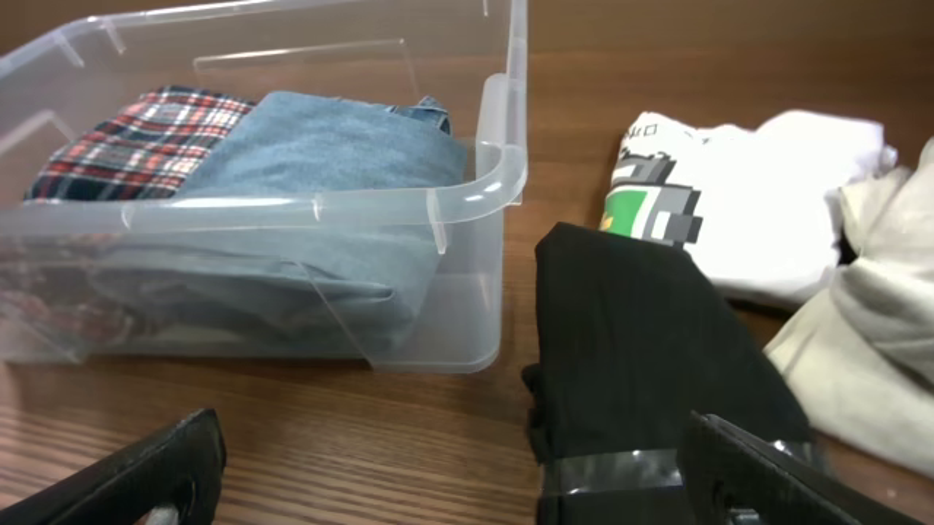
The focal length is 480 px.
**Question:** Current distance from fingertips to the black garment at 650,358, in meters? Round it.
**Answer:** About 0.12 meters from the black garment at 650,358.

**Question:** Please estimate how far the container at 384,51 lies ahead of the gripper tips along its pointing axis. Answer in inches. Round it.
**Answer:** The container at 384,51 is 15 inches ahead.

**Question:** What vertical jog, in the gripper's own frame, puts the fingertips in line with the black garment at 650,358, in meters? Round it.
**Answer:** The gripper should go 0.04 meters down.

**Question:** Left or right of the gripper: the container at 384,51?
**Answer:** Left, that's it.

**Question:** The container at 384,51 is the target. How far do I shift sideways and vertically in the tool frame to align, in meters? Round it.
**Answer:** It's 0.07 meters left and 0.07 meters up in the gripper's frame.

